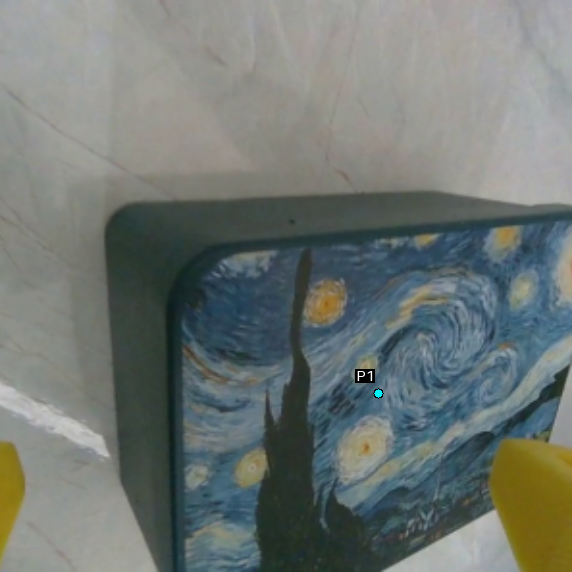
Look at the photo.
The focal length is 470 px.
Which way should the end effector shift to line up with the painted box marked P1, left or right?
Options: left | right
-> right
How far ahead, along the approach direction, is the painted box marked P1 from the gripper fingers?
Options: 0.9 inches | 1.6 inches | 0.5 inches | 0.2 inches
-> 1.6 inches
